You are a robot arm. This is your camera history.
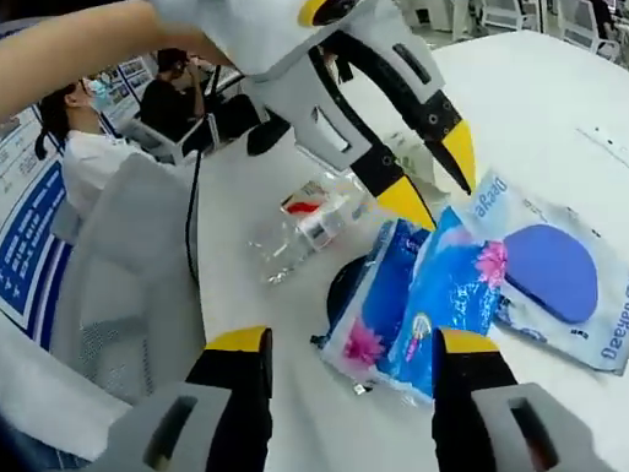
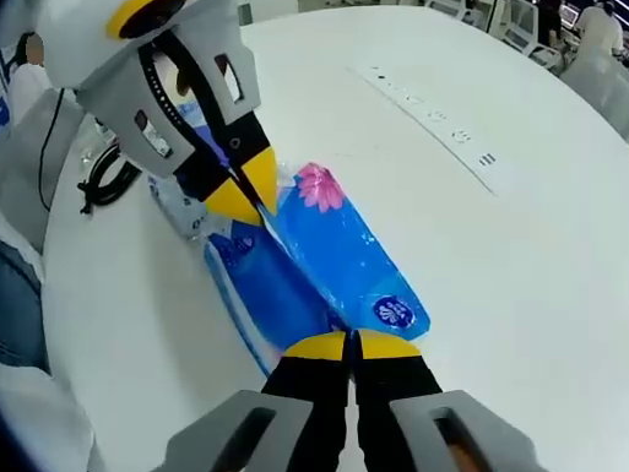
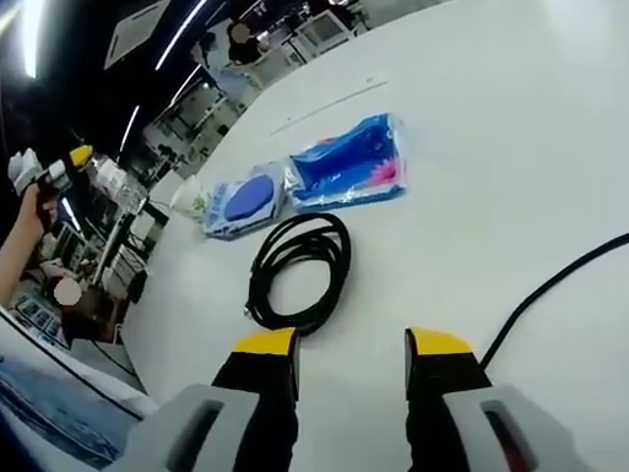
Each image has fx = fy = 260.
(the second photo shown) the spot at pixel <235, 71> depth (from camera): 0.102 m
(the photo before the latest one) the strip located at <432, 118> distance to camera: 0.264 m
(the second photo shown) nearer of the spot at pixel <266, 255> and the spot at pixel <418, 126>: the spot at pixel <266, 255>
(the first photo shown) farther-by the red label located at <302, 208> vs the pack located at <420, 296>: 0.075 m
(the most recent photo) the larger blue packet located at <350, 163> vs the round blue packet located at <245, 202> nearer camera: the larger blue packet
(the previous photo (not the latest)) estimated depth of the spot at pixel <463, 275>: 0.174 m
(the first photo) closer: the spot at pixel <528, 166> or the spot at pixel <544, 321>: the spot at pixel <544, 321>
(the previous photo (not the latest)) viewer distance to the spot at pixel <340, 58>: 0.357 m
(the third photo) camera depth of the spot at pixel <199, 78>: 4.145 m
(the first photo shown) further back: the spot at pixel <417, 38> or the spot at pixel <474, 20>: the spot at pixel <474, 20>
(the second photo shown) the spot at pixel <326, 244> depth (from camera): 0.160 m
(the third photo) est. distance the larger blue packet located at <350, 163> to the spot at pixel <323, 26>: 2.615 m
